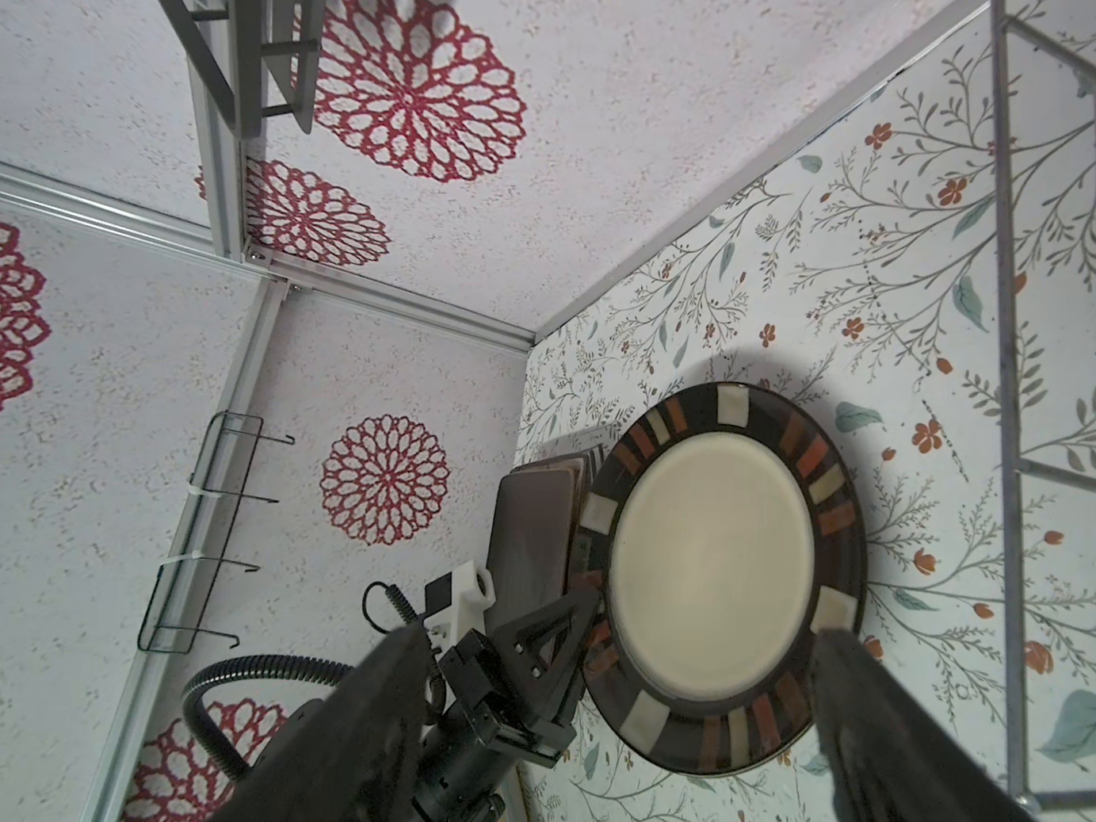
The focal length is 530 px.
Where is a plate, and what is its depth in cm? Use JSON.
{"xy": [719, 539], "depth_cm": 37.4}
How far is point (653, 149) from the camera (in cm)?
51.4
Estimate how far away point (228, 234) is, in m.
0.647
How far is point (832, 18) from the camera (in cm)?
38.7
